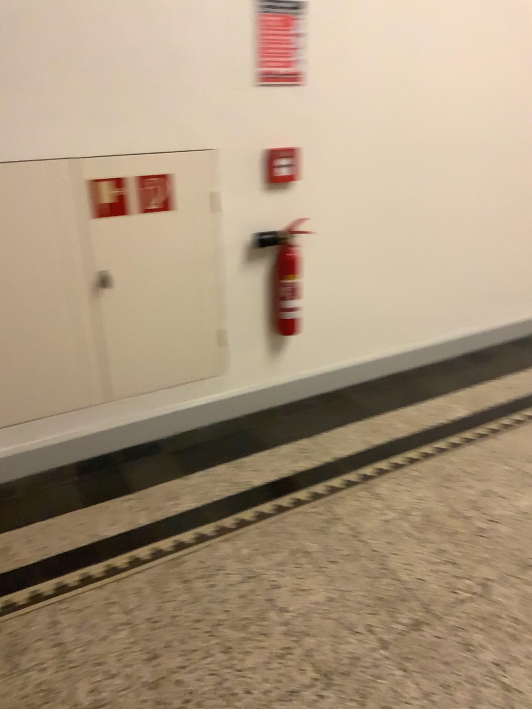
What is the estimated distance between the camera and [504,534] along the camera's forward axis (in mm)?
2059

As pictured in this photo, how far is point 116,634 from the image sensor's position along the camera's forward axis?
1.70 metres

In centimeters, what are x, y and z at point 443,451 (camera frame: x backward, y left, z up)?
(-253, -76, -45)

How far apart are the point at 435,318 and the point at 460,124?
94cm

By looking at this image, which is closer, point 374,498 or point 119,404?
point 374,498

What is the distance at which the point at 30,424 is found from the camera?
237 cm

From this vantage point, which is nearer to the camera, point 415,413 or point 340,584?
point 340,584

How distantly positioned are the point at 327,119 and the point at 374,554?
169cm

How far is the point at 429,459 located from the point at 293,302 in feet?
2.95

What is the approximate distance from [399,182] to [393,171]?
0.20ft

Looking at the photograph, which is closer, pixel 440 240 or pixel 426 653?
pixel 426 653

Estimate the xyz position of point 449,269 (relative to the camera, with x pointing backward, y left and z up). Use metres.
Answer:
(-2.99, -0.93, 0.39)

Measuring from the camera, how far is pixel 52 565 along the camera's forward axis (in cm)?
194

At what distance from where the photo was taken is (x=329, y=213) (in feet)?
8.50

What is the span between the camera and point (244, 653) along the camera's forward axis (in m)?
1.64

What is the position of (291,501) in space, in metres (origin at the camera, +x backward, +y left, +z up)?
(-2.25, -0.10, -0.59)

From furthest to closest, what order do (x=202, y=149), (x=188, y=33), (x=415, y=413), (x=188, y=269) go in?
(x=415, y=413)
(x=188, y=269)
(x=202, y=149)
(x=188, y=33)

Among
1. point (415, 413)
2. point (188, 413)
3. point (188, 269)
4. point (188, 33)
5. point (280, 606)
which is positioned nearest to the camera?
point (280, 606)

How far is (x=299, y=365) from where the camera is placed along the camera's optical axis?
283cm

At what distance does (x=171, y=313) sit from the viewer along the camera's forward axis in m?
2.45

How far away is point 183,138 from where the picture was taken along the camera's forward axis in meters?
2.21

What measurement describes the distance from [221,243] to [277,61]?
72 centimetres

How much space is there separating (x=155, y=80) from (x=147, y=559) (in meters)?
1.66
